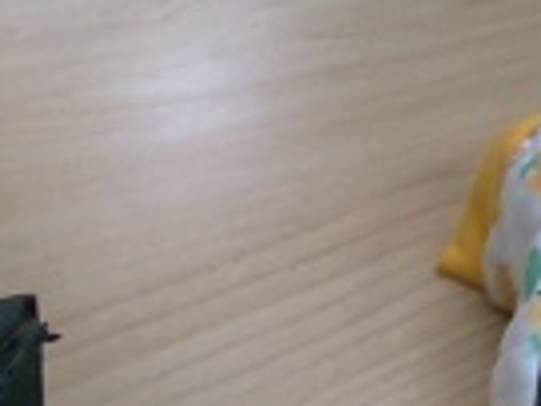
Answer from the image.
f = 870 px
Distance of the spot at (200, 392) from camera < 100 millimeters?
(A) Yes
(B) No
(B)

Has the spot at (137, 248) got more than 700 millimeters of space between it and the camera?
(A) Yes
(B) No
(B)

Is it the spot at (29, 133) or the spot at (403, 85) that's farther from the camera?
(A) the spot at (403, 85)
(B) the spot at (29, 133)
(A)

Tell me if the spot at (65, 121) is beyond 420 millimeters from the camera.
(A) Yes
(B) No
(B)

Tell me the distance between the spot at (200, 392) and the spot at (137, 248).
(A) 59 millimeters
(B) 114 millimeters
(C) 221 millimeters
(A)

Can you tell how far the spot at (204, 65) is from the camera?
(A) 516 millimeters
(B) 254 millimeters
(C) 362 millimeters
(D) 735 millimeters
(C)

